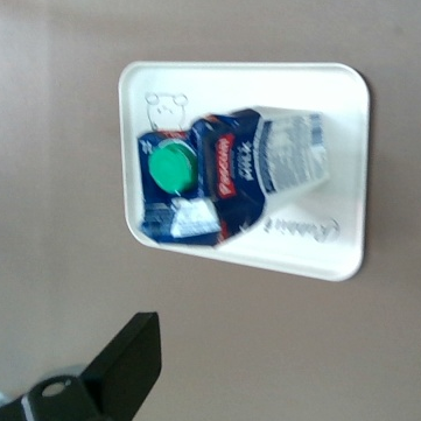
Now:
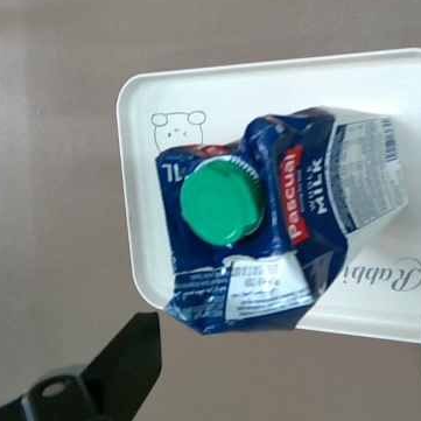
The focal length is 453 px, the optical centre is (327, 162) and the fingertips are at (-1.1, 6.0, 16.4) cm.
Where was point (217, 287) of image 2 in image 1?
[169, 218]
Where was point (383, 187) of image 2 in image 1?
[305, 164]
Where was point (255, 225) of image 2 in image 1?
[191, 183]
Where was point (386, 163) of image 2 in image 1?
[311, 147]
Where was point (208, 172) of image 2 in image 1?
[165, 150]
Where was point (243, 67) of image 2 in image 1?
[215, 65]
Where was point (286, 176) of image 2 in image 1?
[222, 155]
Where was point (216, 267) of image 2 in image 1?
[169, 206]
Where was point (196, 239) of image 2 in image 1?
[159, 188]
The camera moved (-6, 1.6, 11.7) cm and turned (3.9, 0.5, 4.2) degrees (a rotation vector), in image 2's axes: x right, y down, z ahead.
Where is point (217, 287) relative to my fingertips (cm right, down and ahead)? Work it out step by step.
Match in image 1: (169, 218)
Lens distortion: small
Corrected for the turn = (169, 218) rotated by (-3.9, -0.5, -4.2) degrees = (168, 262)
Parallax in x = 168 − 217 = -49 px
Pixels from centre = 168 − 327 = -159 px
Depth = (focal length × move right − pixels from centre × move ahead) ÷ parallax = (453 × (-6) − (-159) × 11.7) ÷ (-49) = (-2718 − (-1860.3)) ÷ (-49) = -857.7 ÷ (-49) = 17.5 cm
Right of the camera = (x − centre x) × depth ÷ focal length = (217 − 327) × 17.5 ÷ 453 = -4.2 cm
Down from the camera = (y − centre y) × depth ÷ focal length = (287 − 162) × 17.5 ÷ 453 = 4.8 cm
Offset = (right, down, depth) − fingertips = (-4.2, 4.8, 17.5) − (-1.1, 6.0, 16.4) = (-3.1, -1.2, 1.1) cm
Between the fingers? maybe
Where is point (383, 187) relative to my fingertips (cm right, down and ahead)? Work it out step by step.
Match in image 1: (305, 164)
Lens distortion: small
Corrected for the turn = (305, 164) rotated by (-3.9, -0.5, -4.2) degrees = (302, 197)
Parallax in x = 302 − 383 = -81 px
Pixels from centre = 302 − 327 = -25 px
Depth = (focal length × move right − pixels from centre × move ahead) ÷ parallax = (453 × (-6) − (-25) × 11.7) ÷ (-81) = (-2718 − (-292.5)) ÷ (-81) = -2425.5 ÷ (-81) = 29.9 cm
Right of the camera = (x − centre x) × depth ÷ focal length = (383 − 327) × 29.9 ÷ 453 = 3.7 cm
Down from the camera = (y − centre y) × depth ÷ focal length = (187 − 162) × 29.9 ÷ 453 = 1.7 cm
Offset = (right, down, depth) − fingertips = (3.7, 1.7, 29.9) − (-1.1, 6.0, 16.4) = (4.8, -4.3, 13.5) cm
Between the fingers? no
